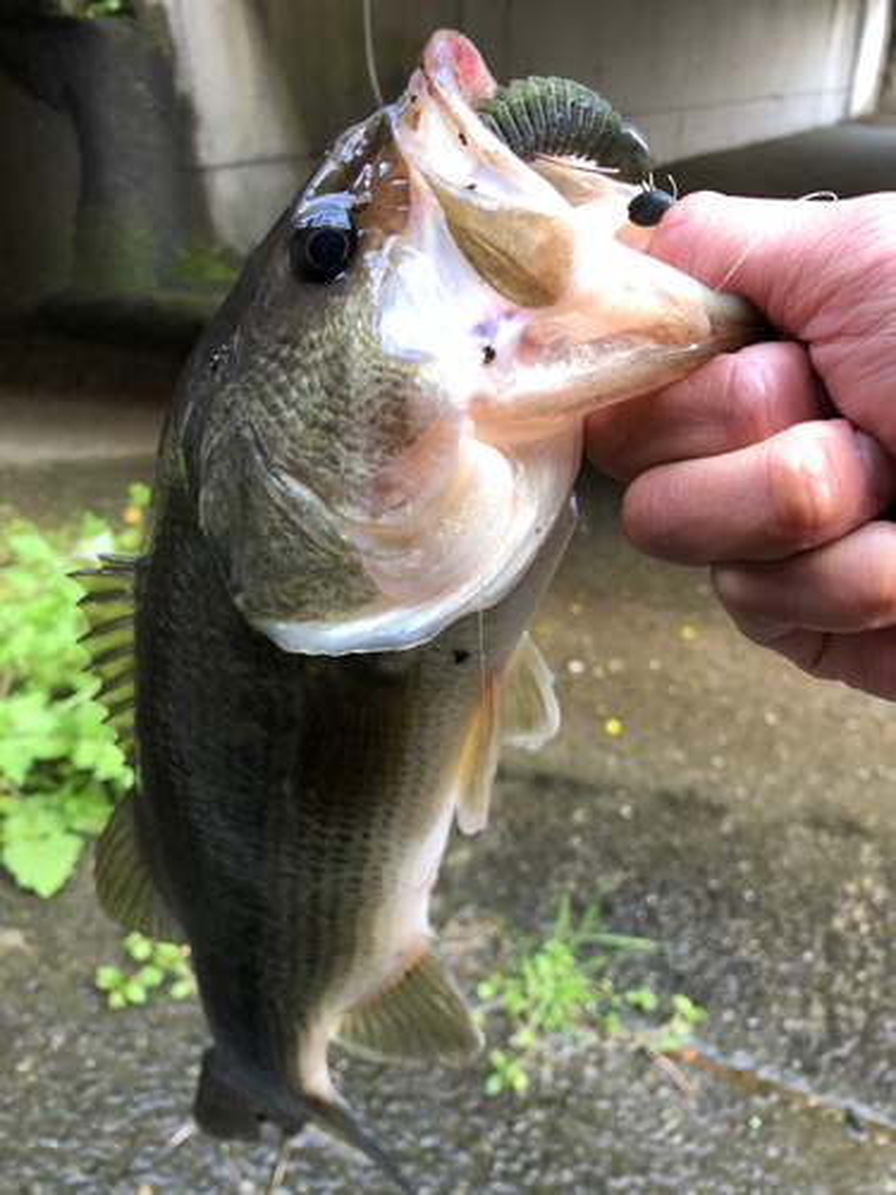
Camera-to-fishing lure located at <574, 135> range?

18.1 cm, roughly.

